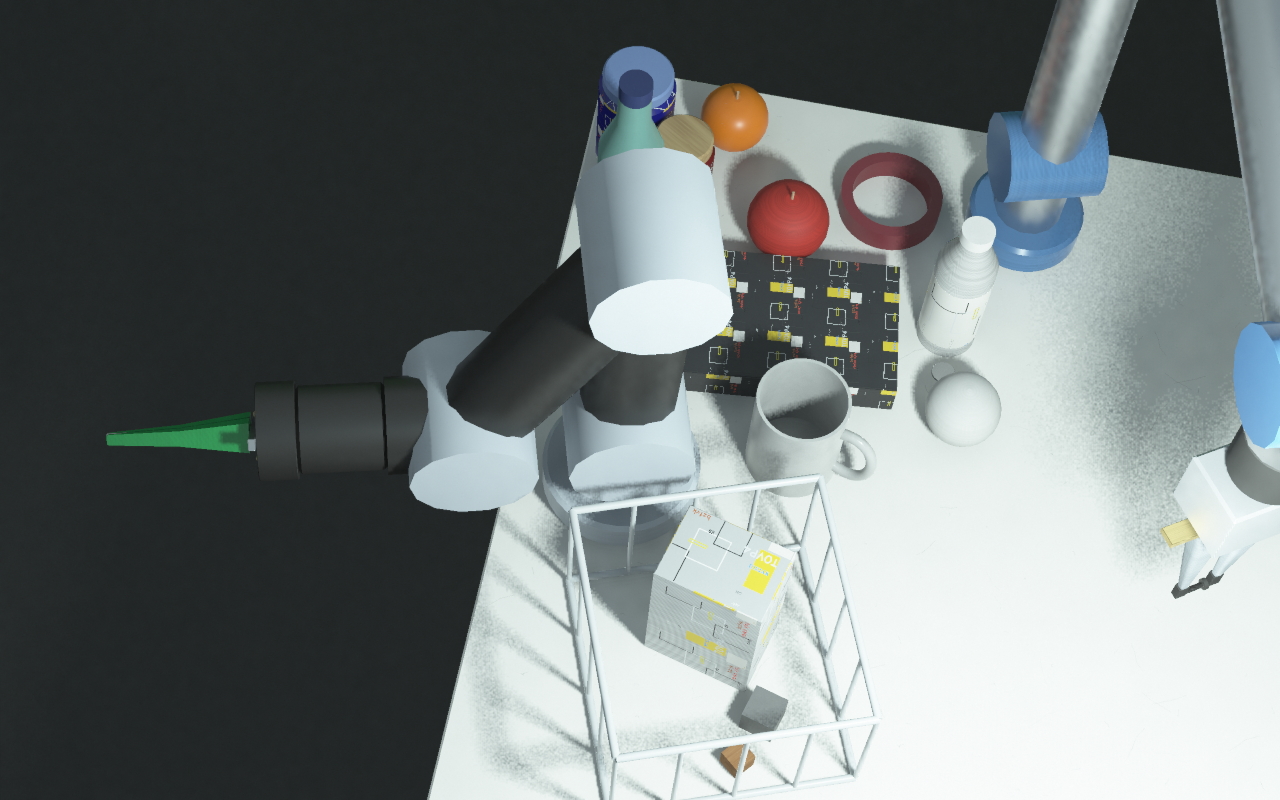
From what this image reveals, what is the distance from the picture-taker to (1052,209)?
1993 mm

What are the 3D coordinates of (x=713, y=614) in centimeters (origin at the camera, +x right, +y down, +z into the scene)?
(5.9, 17.2, 171.8)

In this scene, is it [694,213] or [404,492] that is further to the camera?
[404,492]

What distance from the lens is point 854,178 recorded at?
81.03 inches

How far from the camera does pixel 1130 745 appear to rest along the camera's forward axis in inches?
71.35

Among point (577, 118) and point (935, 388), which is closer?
point (935, 388)

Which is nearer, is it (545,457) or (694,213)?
(694,213)

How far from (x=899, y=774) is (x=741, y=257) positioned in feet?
1.662

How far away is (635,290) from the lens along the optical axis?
1533 mm

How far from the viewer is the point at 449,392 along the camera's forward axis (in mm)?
1747

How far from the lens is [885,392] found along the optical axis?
1936mm

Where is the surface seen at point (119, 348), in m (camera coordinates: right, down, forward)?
(-0.690, -0.068, 2.832)

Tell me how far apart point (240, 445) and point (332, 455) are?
7.6cm

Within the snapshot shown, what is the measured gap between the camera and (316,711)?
8.520 ft

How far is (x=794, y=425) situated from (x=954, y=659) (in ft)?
0.853

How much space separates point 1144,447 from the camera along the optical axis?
6.415 ft

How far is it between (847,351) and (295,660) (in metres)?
0.984
